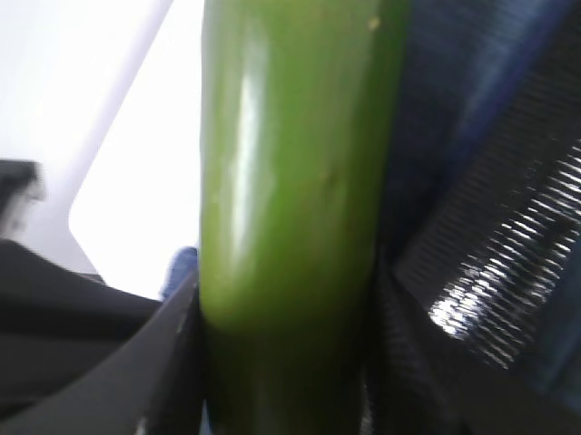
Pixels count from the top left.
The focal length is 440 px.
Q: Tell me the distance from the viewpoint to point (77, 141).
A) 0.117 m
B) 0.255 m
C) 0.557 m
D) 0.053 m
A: C) 0.557 m
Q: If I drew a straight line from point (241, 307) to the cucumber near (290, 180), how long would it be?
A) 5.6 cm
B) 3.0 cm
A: B) 3.0 cm
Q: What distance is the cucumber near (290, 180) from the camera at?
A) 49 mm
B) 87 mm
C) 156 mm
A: B) 87 mm
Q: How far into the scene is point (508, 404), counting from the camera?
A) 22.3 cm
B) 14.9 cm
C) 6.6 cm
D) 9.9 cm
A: C) 6.6 cm
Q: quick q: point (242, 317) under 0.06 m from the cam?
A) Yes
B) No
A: B) No
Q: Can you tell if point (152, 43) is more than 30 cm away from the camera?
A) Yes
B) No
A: A) Yes
